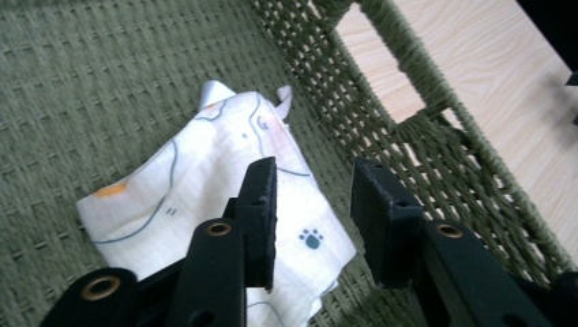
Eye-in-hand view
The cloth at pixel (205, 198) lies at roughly 19.0cm from the camera.
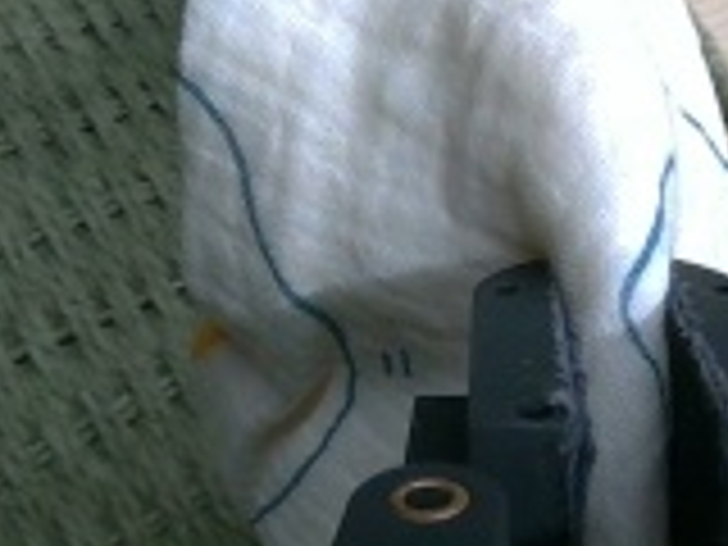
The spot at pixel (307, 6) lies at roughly 12.1cm from the camera.
